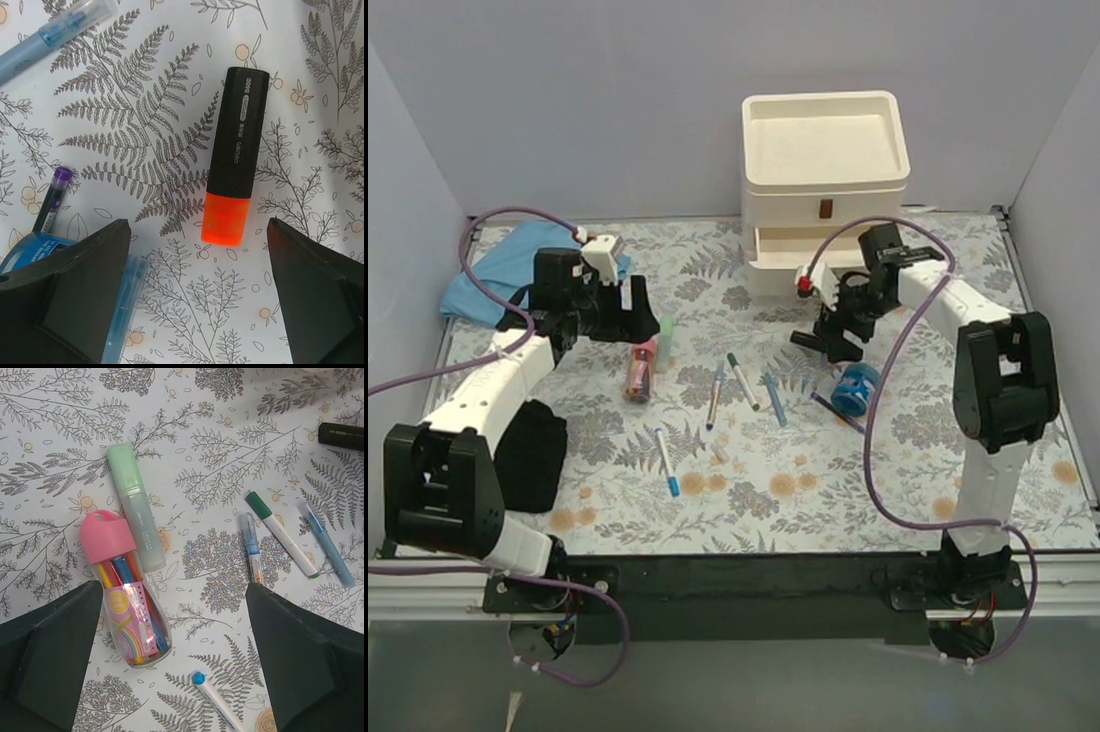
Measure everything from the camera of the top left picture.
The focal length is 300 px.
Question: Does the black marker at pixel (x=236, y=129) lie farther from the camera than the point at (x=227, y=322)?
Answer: No.

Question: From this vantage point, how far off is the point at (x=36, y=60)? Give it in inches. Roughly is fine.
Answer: 7 in.

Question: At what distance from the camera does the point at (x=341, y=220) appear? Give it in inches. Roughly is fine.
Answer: 8 in.

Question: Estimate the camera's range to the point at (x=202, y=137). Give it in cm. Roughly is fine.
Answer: 18 cm.

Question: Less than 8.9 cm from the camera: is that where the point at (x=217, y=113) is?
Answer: No.

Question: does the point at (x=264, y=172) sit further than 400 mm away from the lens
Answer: No.

